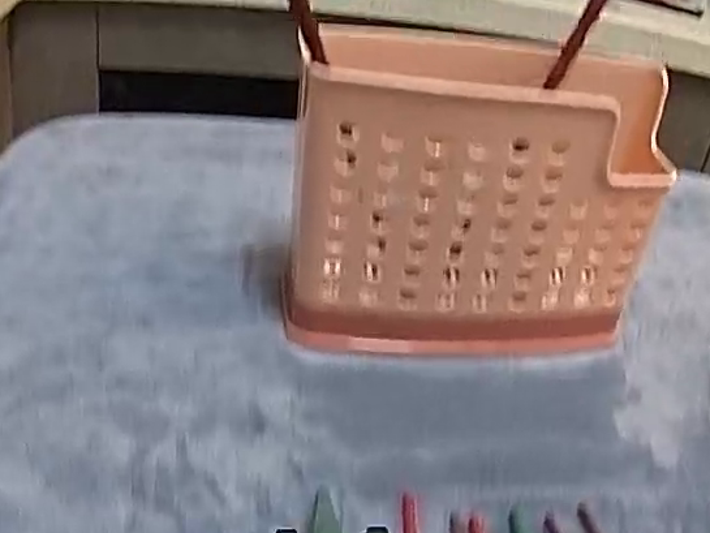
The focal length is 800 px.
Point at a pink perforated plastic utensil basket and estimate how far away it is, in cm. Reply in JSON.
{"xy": [469, 211], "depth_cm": 35.8}
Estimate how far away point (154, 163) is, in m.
0.531
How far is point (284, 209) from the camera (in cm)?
50.0
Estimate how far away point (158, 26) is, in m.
0.759
